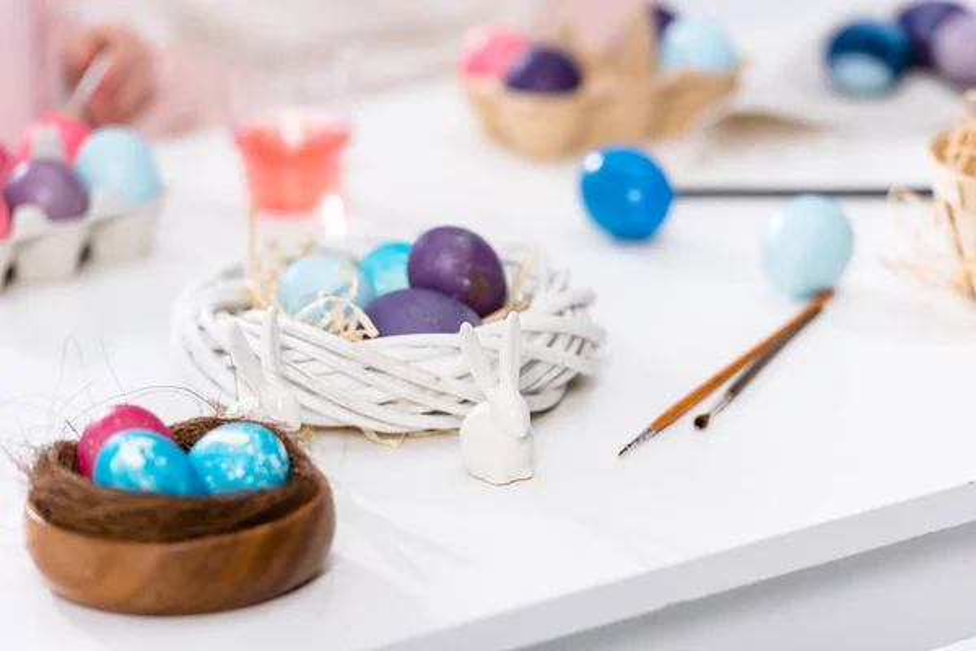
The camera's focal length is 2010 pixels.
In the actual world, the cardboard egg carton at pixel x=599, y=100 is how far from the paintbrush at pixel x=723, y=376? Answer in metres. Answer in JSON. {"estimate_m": 0.51}
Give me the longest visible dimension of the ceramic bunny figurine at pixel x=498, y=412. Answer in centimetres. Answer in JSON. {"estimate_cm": 8}
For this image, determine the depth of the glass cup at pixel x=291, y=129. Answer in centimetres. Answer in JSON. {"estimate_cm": 147}
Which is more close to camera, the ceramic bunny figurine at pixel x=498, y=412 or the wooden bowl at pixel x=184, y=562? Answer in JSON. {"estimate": "wooden bowl"}
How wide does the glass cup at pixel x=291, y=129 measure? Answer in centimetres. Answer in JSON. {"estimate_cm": 9}
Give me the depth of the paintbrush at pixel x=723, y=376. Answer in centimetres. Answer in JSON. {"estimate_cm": 111}
